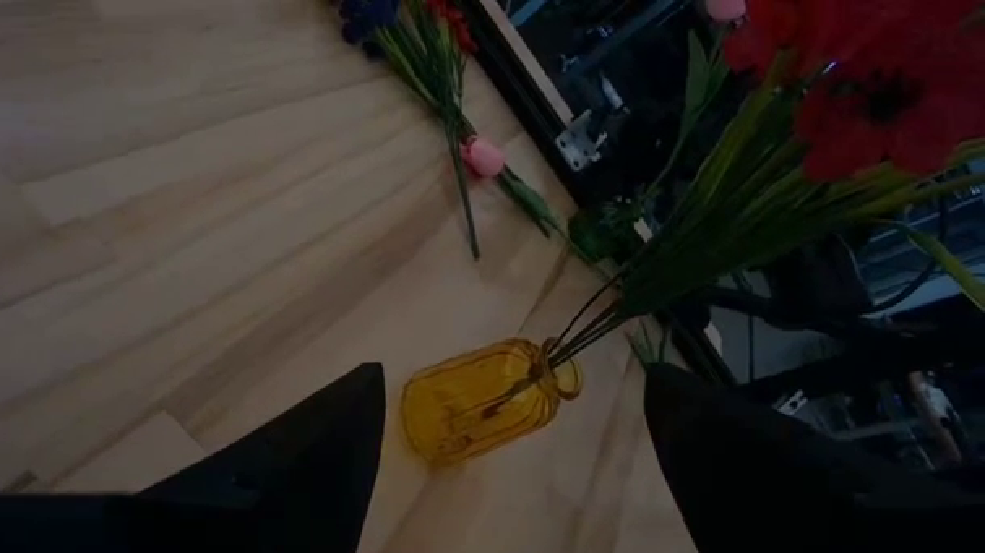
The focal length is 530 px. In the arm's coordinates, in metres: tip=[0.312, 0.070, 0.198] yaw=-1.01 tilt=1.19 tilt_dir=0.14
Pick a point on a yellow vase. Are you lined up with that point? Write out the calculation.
Yellow vase: at (482, 398)
Where the gripper would land if it went straight down: (158, 547)
Offset right in the picture ~ 0.127 m
Offset up in the picture ~ 0.091 m
Picture right, in the arm's axes = (cos(yaw), sin(yaw)) = (cos(-1.01), sin(-1.01)) = (0.532, -0.847)
Picture up, in the arm's axes = (-sin(yaw), cos(yaw)) = (0.847, 0.532)
Move = offset right * picture right + offset up * picture up = 0.127 * (0.532, -0.847) + 0.091 * (0.847, 0.532) = (0.145, -0.059) m
Goal = tip + move = (0.312, 0.070) + (0.145, -0.059) = (0.457, 0.011) m
Length of the move = sqrt(0.145**2 + (-0.059)**2) = 0.157 m
Lined up (within 0.02 m)? 0.157 >= 0.02, so no
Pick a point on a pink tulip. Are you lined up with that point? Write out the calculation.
Pink tulip: at (482, 154)
Where the gripper would land if it went straight down: (158, 547)
Offset right in the picture ~ 0.161 m
Offset up in the picture ~ 0.379 m
Picture right, in the arm's axes = (cos(yaw), sin(yaw)) = (cos(-1.01), sin(-1.01)) = (0.532, -0.847)
Picture up, in the arm's axes = (-sin(yaw), cos(yaw)) = (0.847, 0.532)
Move = offset right * picture right + offset up * picture up = 0.161 * (0.532, -0.847) + 0.379 * (0.847, 0.532) = (0.407, 0.065) m
Goal = tip + move = (0.312, 0.070) + (0.407, 0.065) = (0.719, 0.135) m
Length of the move = sqrt(0.407**2 + 0.065**2) = 0.412 m
Lined up (within 0.02 m)? 0.412 >= 0.02, so no
